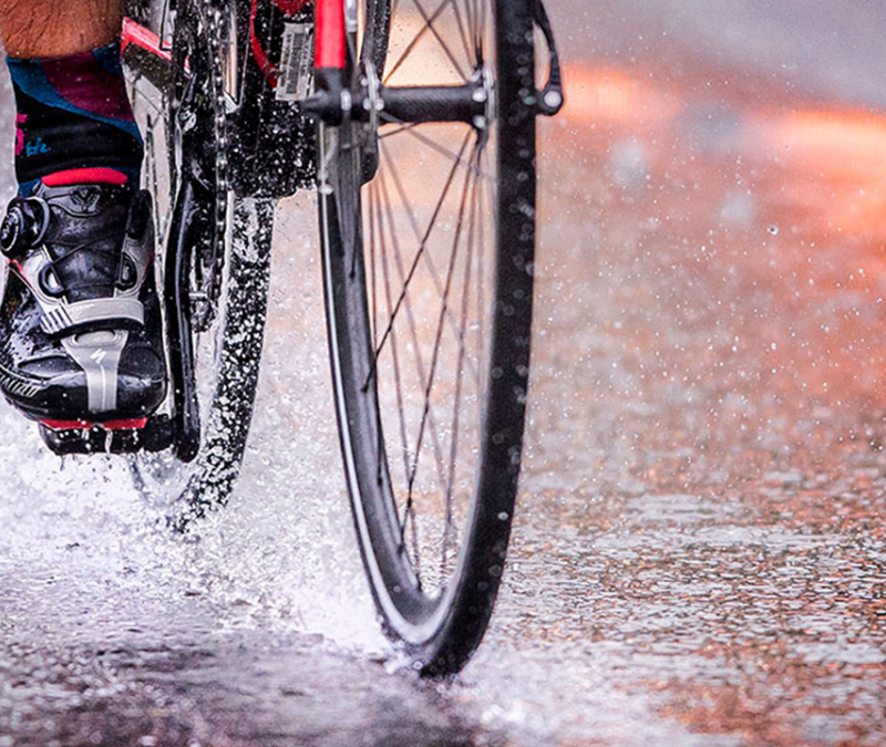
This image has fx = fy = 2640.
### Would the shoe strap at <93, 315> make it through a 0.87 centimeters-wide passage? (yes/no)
No

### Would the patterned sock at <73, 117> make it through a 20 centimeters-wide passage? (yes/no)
Yes

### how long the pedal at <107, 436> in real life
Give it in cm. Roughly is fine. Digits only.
8

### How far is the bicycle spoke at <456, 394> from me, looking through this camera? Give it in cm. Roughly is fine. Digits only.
161

